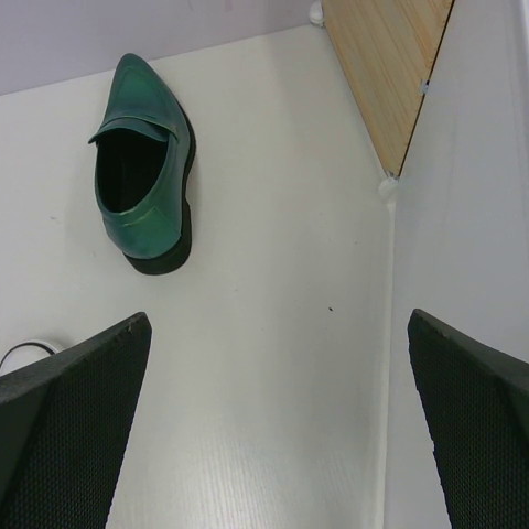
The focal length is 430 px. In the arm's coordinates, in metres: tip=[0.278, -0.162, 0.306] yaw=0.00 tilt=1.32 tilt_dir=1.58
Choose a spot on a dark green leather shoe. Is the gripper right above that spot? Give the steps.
Dark green leather shoe: at (146, 142)
Going straight down, the gripper lands at: (296, 415)
Gap right in the image: about -0.159 m
Gap up in the image: about 0.279 m
Image right, in the arm's axes = (cos(yaw), sin(yaw)) = (cos(0.00), sin(0.00)) = (1.000, 0.000)
Image up, in the arm's axes = (-sin(yaw), cos(yaw)) = (0.000, 1.000)
Move = gap right * image right + gap up * image up = -0.159 * (1.000, 0.000) + 0.279 * (0.000, 1.000) = (-0.159, 0.279) m
Target = tip + move = (0.278, -0.162) + (-0.159, 0.279) = (0.119, 0.117) m
Length of the move = sqrt((-0.159)^2 + 0.279^2) = 0.321 m
Lined up (within 0.02 m)? 0.321 >= 0.02, so no
